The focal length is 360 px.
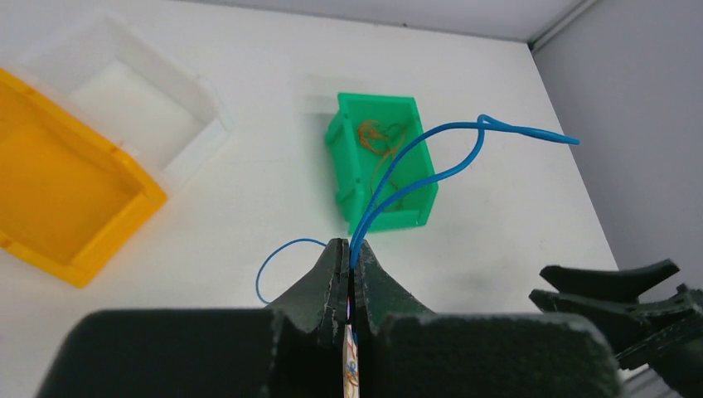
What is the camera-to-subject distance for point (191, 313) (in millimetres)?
34

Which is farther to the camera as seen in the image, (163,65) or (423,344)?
(163,65)

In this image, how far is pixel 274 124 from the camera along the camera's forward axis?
1.647 ft

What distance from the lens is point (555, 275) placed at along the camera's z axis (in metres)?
0.411

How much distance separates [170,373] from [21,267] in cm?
44.9

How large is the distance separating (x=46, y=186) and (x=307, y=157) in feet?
0.959

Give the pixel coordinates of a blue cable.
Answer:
[431,170]

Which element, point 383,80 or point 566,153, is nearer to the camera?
point 383,80

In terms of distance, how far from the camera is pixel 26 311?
34.0 centimetres

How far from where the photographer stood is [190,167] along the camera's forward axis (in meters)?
0.408

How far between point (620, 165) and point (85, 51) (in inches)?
35.37

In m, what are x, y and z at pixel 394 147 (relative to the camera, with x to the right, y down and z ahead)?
(0.057, -0.085, 0.552)

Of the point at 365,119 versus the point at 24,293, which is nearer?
the point at 24,293

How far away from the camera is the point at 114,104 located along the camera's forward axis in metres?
0.425

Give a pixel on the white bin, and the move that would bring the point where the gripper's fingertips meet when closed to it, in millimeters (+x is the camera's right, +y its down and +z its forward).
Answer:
(191,108), offset (-209, -139, 306)

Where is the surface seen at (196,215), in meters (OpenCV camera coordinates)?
(-0.190, 0.016, 0.425)

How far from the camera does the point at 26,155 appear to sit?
0.373 metres

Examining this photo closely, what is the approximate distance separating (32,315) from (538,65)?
1.005m

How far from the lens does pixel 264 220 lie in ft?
1.494
